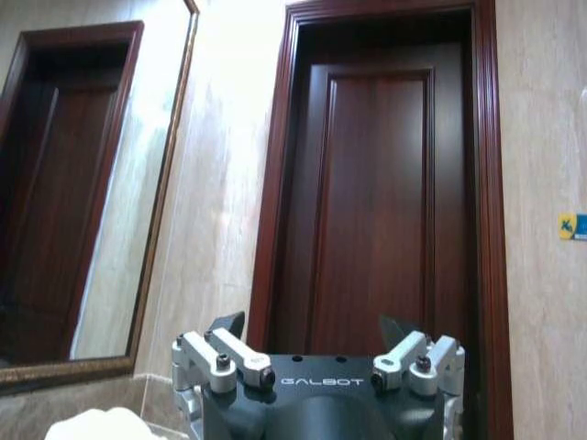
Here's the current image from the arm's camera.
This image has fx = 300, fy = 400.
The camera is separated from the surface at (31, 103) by 1.68 m.
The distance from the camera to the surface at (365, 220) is 1.13 m.
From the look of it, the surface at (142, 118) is 1.37 m from the camera.
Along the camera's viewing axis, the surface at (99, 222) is 1.30 m out.
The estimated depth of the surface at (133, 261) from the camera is 1.22 m.
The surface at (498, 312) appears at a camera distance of 0.86 m.
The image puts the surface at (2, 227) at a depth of 1.55 m.
